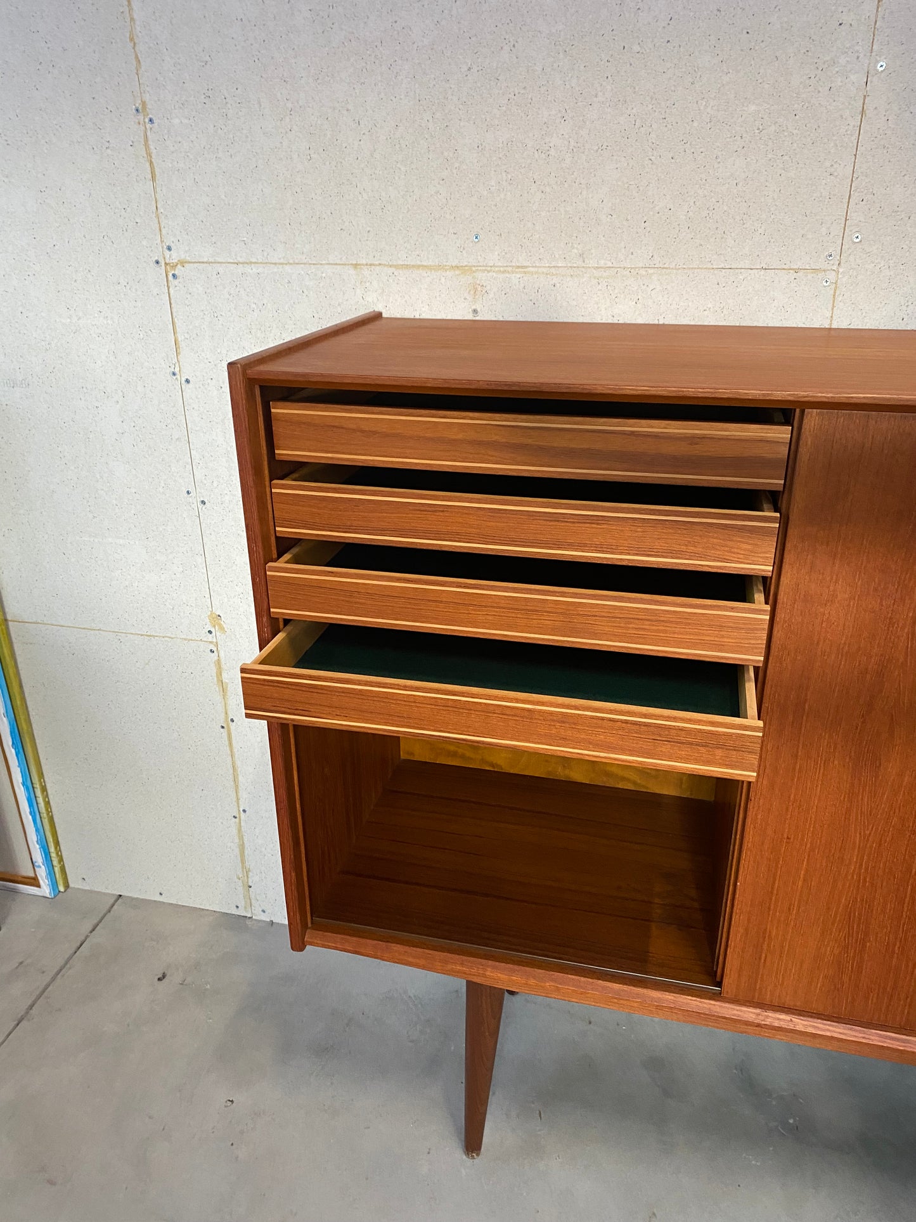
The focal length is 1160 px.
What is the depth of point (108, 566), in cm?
172.0
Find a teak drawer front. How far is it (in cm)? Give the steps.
Position in the image: (495, 715)
Edges: (242, 682), (759, 752)
Size in pixels = √((759 - 242)² + (752 - 682)²) = 522 px
Real size ≈ 47.5 cm
Depth = focal length × real size / size in pixels = 1160 × 47.5 / 522 = 105.6 cm
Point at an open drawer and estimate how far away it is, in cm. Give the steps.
Position in the image: (509, 698)
Edges: (242, 669), (759, 723)
Size in pixels = √((759 - 242)² + (723 - 669)²) = 520 px
Real size ≈ 48.7 cm
Depth = focal length × real size / size in pixels = 1160 × 48.7 / 520 = 108.6 cm
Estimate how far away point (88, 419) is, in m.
1.619
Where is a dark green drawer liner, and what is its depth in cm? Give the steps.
Position in the image: (527, 669)
Edges: (307, 650), (735, 690)
Size in pixels = √((735 - 307)² + (690 - 650)²) = 430 px
Real size ≈ 42.9 cm
Depth = focal length × real size / size in pixels = 1160 × 42.9 / 430 = 115.7 cm
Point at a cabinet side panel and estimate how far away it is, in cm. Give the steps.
Position in the image: (267, 627)
Edges: (233, 363), (302, 950)
Size in pixels = √((302 - 233)² + (950 - 363)²) = 591 px
Real size ≈ 56.5 cm
Depth = focal length × real size / size in pixels = 1160 × 56.5 / 591 = 110.9 cm
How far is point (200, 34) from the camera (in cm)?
137.3
